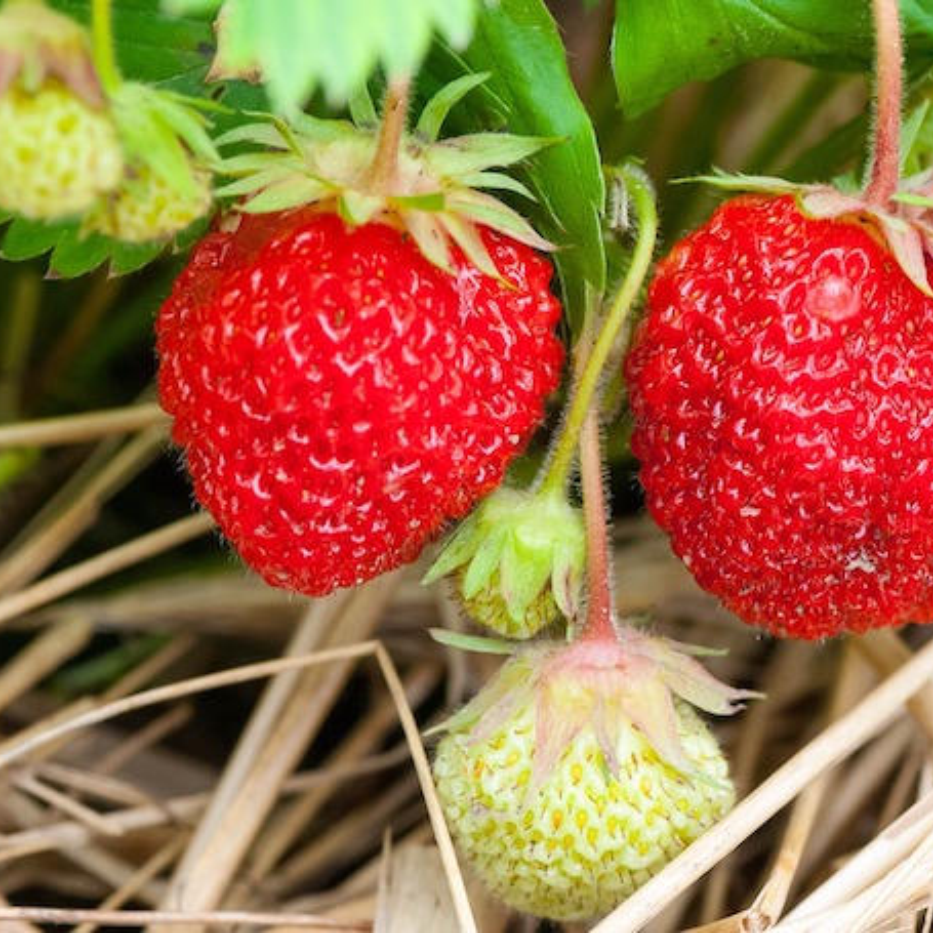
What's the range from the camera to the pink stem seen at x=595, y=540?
223 millimeters
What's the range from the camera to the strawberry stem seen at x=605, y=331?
221 millimeters
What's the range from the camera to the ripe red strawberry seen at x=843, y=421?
218 millimeters
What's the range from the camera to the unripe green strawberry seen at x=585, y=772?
219 millimeters
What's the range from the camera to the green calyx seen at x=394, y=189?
214 millimeters
